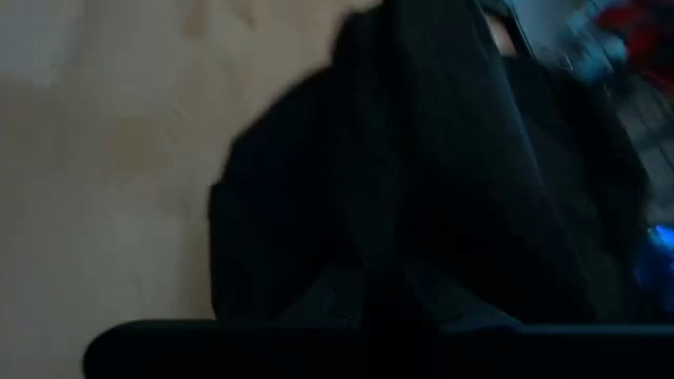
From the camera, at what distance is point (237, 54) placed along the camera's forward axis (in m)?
0.303

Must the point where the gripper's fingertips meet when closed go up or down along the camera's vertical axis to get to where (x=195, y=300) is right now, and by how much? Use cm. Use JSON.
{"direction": "down", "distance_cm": 4.7}

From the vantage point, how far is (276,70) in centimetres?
31.8

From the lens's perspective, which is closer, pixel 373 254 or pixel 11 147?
pixel 373 254

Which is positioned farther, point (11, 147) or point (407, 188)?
point (11, 147)

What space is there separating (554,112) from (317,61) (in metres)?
0.255

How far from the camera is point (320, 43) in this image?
364 mm

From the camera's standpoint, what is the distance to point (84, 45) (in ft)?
0.787

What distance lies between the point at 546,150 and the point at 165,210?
346 millimetres

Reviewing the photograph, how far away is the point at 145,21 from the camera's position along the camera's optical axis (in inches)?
10.70

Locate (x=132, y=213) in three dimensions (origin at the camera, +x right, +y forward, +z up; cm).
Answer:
(-12.8, 21.0, -1.3)

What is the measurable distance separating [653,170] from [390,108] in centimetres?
305.1

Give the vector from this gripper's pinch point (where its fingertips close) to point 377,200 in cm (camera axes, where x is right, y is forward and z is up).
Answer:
(0.3, 1.1, 1.5)

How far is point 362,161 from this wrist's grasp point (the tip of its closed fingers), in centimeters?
3.4

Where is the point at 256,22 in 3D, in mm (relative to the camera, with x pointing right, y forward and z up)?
(-81, 331, 164)

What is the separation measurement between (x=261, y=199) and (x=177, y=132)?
142 millimetres

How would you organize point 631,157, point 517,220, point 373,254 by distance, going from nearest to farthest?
point 373,254 < point 517,220 < point 631,157

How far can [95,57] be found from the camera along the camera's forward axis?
239 mm

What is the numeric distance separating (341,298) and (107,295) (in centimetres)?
17.9

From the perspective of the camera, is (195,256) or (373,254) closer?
(373,254)

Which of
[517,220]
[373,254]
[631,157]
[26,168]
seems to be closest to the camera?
[373,254]

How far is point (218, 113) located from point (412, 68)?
185mm

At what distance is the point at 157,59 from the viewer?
262 mm

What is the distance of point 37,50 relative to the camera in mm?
223

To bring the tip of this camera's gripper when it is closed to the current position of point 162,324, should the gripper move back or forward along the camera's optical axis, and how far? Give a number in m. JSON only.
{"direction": "back", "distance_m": 0.074}

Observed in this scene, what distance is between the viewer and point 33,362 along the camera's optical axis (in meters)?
0.161

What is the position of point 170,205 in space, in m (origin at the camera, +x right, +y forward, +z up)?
(-0.111, 0.223, -0.009)
